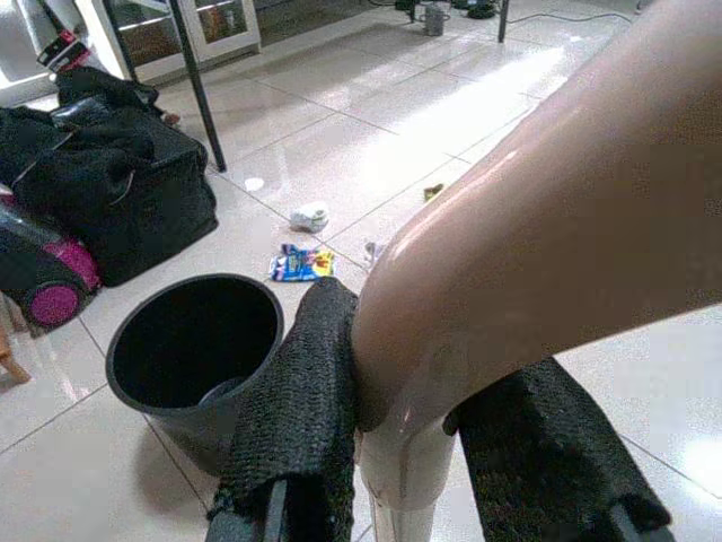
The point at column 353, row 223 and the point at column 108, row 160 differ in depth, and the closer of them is the point at column 108, row 160.
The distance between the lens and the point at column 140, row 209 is 101.6 centimeters.
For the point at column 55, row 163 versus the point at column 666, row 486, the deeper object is the point at column 55, row 163.
